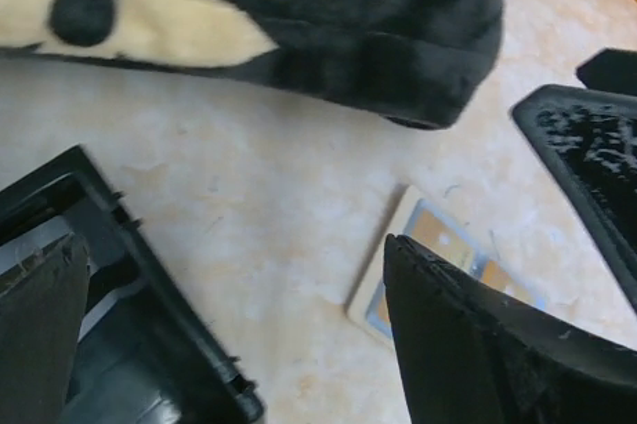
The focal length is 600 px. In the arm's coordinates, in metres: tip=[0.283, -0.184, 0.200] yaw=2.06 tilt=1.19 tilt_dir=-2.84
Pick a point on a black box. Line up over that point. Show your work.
Black box: at (96, 394)
Going straight down, the gripper lands at: (81, 298)
Offset right in the picture: about 0.010 m
Offset up in the picture: about -0.049 m
Picture right, in the arm's axes = (cos(yaw), sin(yaw)) = (cos(2.06), sin(2.06)) = (-0.470, 0.883)
Picture up, in the arm's axes = (-sin(yaw), cos(yaw)) = (-0.883, -0.470)
Move = offset right * picture right + offset up * picture up = 0.010 * (-0.470, 0.883) + (-0.049) * (-0.883, -0.470) = (0.039, 0.032) m
Target = tip + move = (0.283, -0.184) + (0.039, 0.032) = (0.322, -0.152) m
Distance to move = sqrt(0.039^2 + 0.032^2) = 0.050 m
Already lined up (within 0.02 m)? 0.050 >= 0.02, so no
